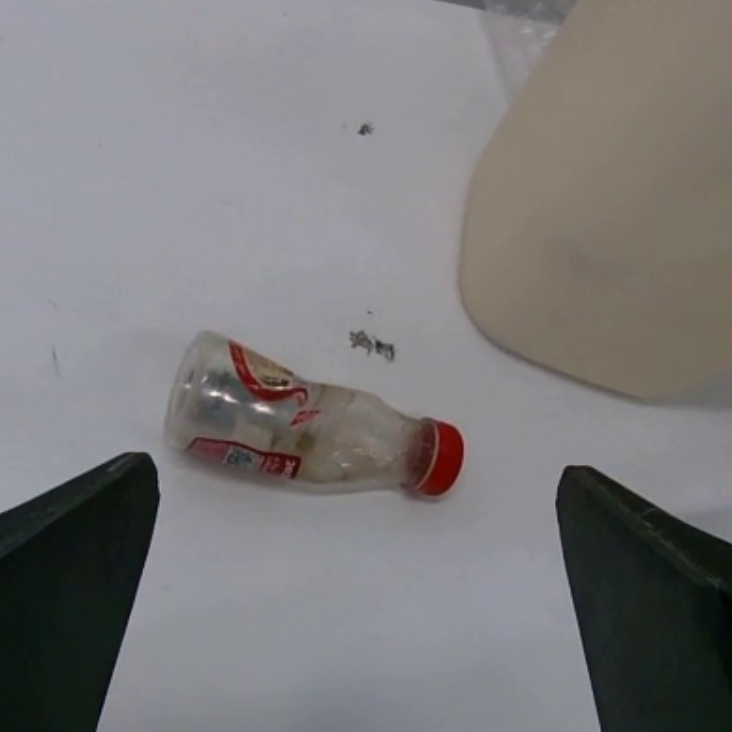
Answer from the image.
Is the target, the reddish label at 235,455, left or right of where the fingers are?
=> left
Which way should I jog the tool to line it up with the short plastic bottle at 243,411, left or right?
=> left
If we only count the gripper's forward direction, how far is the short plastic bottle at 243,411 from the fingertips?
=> 12.1cm
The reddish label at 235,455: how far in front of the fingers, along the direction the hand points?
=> 11.3cm
